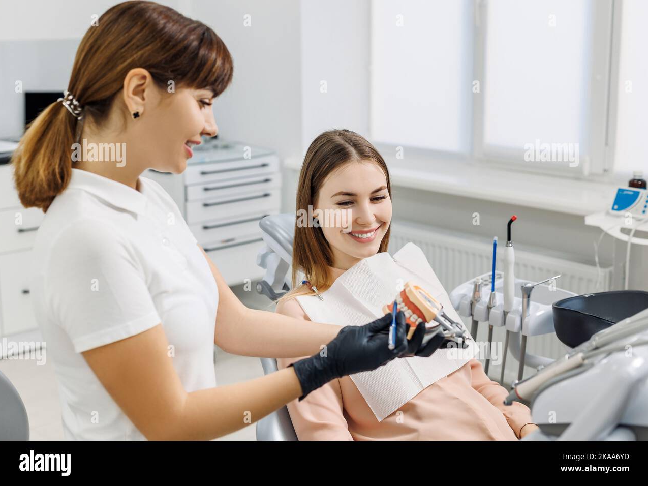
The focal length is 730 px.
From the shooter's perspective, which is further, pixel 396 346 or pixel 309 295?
pixel 309 295

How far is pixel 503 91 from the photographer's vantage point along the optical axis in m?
3.12

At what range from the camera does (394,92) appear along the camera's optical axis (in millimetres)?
3551

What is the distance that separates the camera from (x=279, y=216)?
81.5 inches

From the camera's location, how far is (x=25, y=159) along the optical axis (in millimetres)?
1093

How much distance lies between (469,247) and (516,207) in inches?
9.6

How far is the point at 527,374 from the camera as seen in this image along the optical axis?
293cm

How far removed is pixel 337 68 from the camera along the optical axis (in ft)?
11.7

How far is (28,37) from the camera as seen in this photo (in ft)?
10.7

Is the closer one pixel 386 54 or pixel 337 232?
pixel 337 232

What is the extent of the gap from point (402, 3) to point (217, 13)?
1.02m

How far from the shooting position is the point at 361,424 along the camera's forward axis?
1444mm

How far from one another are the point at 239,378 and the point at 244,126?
1.41 meters

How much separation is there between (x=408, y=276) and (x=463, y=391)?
303 mm

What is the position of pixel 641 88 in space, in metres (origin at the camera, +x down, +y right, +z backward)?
(-0.57, 1.17, -2.68)

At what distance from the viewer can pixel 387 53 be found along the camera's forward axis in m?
3.54

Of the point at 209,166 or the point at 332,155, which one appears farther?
the point at 209,166

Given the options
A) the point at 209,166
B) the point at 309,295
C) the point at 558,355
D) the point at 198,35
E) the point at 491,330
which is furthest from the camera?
the point at 209,166

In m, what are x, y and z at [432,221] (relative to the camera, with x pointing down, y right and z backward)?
(-0.09, 0.48, -3.24)

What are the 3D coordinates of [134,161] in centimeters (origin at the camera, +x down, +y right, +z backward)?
(-12, -29, -111)

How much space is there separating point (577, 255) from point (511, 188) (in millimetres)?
368

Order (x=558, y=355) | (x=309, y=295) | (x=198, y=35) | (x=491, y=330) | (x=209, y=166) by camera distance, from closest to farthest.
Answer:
(x=198, y=35)
(x=309, y=295)
(x=491, y=330)
(x=558, y=355)
(x=209, y=166)

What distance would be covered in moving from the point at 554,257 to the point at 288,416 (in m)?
1.68
